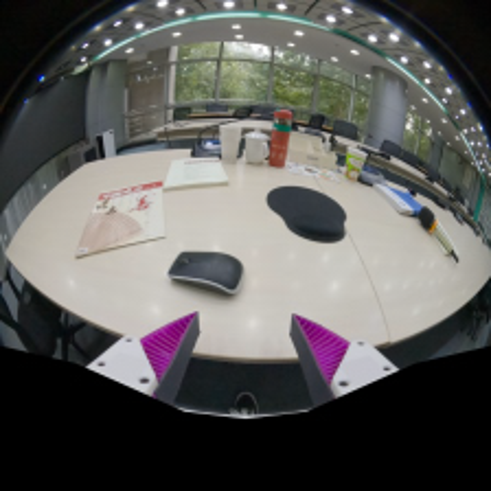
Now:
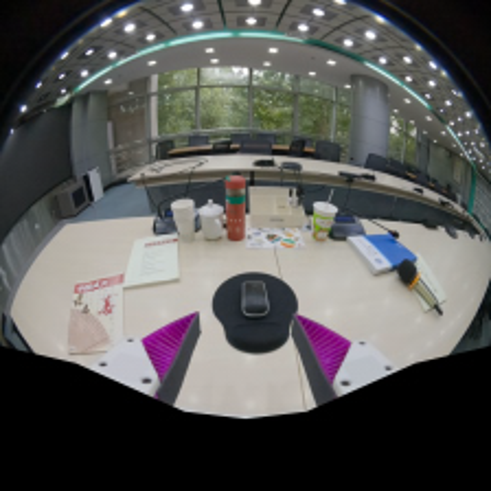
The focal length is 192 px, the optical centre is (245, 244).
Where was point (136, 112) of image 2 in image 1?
[152, 82]
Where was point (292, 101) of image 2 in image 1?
[310, 83]
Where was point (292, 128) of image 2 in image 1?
[309, 107]
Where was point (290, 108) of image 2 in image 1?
[307, 90]
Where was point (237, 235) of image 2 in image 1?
[279, 162]
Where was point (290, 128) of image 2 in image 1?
[307, 108]
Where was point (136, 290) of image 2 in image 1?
[179, 191]
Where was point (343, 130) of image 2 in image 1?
[358, 118]
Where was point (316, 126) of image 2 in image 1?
[333, 110]
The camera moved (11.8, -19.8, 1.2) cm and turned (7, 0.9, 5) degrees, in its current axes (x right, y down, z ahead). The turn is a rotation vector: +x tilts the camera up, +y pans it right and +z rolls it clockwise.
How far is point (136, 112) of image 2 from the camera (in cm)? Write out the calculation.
Same point in image 1: (152, 82)
Lens distortion: too large to triangulate
Depth: about 357.8 cm
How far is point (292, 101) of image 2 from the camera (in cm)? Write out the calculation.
Same point in image 1: (310, 83)
Lens distortion: too large to triangulate
Depth: about 407.3 cm
